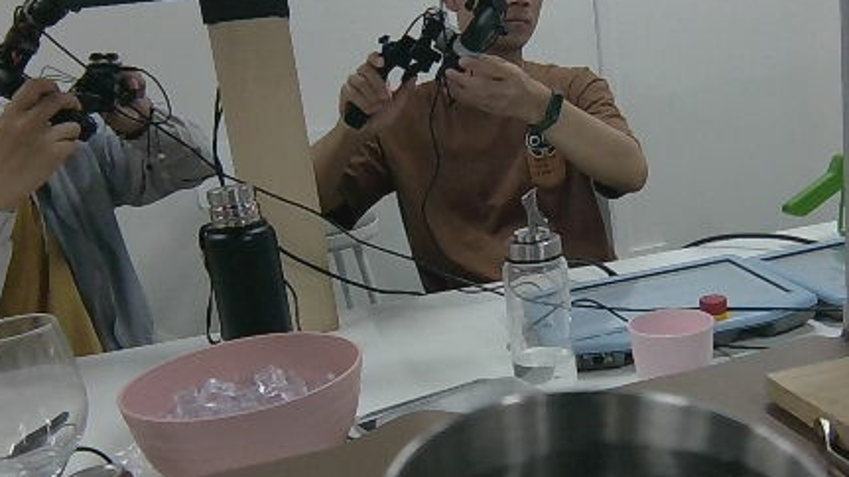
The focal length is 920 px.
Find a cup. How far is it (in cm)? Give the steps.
Position in the image: (672, 341)
Endpoints: (633, 347), (711, 335)
Size in pixels = sqrt((711 - 633)^2 + (347 - 335)^2) = 79 px
Physical size ≈ 6.7 cm
Distance = focal length * physical size / size in pixels = 920 * 6.7 / 79 = 78.0 cm
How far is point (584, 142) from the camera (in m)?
1.439
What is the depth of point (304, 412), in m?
0.687
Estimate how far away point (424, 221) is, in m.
1.579
